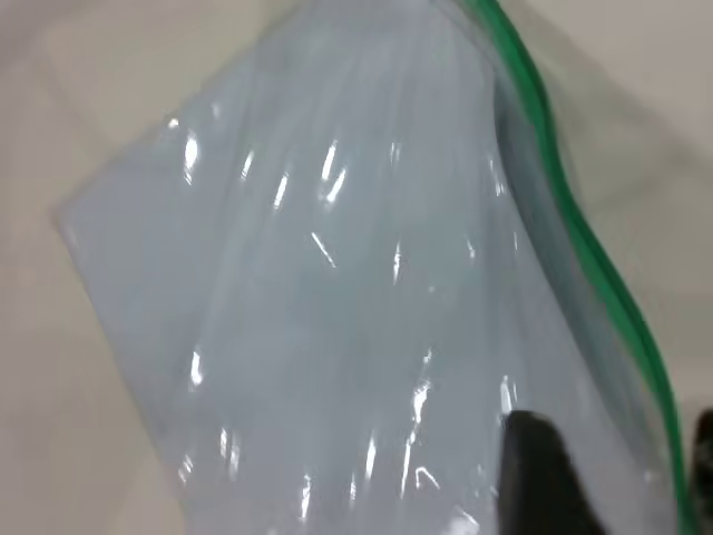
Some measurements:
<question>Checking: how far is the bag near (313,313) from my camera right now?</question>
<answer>about 293 mm</answer>
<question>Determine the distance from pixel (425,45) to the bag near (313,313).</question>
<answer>about 129 mm</answer>
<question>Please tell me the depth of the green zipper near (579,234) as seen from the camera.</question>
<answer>about 256 mm</answer>
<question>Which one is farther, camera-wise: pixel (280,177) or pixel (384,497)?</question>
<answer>pixel (280,177)</answer>
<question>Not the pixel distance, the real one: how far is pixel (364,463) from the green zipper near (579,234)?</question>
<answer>about 120 mm</answer>
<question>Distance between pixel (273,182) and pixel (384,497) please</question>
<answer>about 149 mm</answer>
